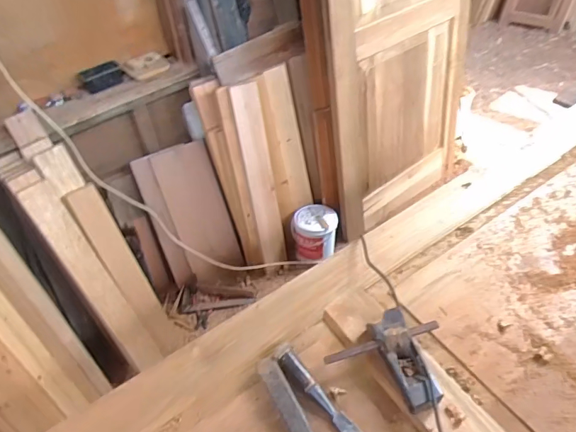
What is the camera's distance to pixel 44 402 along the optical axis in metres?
1.253

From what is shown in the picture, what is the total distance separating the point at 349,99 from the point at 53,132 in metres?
1.056

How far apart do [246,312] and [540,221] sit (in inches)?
29.29

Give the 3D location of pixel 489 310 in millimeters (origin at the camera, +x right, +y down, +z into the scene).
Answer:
(420, 198, 899)

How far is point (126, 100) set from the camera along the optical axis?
5.139 ft

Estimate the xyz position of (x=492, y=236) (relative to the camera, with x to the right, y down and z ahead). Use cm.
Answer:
(49.2, 4.9, 103.5)

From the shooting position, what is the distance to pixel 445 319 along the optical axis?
2.928 feet

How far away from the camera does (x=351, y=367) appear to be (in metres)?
0.838

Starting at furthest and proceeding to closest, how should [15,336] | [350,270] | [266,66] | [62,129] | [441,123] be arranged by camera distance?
[441,123] > [266,66] > [62,129] > [15,336] > [350,270]

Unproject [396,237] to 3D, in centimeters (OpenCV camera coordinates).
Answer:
(26.7, 5.3, 105.3)

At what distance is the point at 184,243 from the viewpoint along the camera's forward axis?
5.627 ft

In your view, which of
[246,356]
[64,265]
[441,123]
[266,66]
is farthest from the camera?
[441,123]

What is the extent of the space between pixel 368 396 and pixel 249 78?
1.234m

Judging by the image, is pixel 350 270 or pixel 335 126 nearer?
pixel 350 270

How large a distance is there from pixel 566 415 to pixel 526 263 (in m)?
0.331

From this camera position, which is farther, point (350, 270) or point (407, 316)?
point (350, 270)

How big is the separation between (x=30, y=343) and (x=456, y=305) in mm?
1154

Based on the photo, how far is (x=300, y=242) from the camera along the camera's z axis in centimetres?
178.2

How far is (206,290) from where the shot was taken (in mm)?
1742

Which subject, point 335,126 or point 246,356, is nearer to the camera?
point 246,356

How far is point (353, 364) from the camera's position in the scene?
842 mm

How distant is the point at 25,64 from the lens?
1391mm

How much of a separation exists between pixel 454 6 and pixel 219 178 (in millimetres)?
1154
